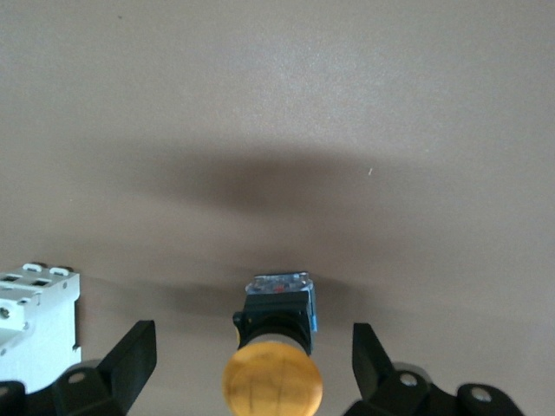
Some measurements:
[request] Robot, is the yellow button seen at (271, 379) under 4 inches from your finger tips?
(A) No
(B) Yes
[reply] B
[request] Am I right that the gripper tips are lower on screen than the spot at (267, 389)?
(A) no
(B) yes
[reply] A
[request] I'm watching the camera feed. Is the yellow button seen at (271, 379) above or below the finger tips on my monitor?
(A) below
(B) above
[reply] A
